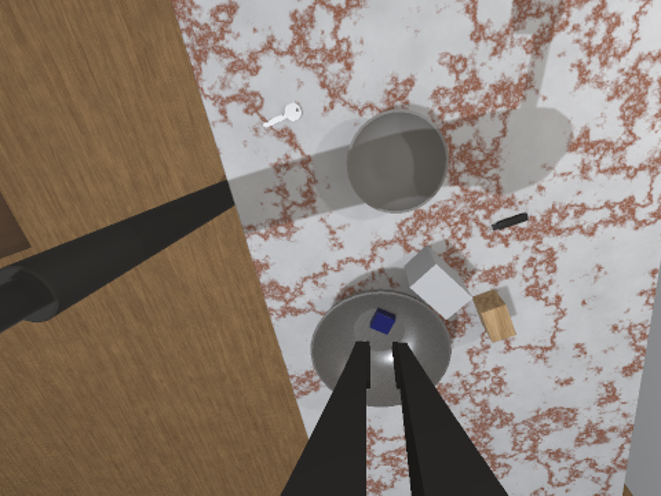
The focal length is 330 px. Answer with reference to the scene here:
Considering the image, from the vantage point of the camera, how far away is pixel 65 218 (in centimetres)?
125.7

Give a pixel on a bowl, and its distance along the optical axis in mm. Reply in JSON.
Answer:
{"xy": [397, 161], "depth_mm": 383}

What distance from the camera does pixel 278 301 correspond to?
1.558 feet

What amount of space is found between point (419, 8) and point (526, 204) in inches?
9.95

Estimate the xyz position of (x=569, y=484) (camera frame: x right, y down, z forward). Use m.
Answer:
(0.431, 0.424, 0.547)

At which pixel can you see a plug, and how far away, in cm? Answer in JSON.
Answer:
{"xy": [510, 221], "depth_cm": 38.9}

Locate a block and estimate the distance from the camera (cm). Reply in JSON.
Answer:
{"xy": [437, 283], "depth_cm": 37.0}

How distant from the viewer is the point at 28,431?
66.77 inches

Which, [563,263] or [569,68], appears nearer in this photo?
[569,68]

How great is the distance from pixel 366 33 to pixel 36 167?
133.6cm

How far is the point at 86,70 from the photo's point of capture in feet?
3.495

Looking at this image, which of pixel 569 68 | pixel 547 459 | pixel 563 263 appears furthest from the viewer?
pixel 547 459

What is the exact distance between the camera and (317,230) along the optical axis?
0.430m

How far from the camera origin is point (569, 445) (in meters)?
0.516

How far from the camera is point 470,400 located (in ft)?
1.650

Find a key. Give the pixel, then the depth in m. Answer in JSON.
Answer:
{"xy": [288, 115], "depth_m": 0.380}

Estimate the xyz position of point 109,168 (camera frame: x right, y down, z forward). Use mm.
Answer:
(-735, -266, 1170)

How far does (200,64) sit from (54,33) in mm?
1030

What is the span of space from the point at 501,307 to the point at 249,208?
0.345m

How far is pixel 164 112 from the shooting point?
1.081 metres

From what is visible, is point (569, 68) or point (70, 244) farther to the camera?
point (70, 244)
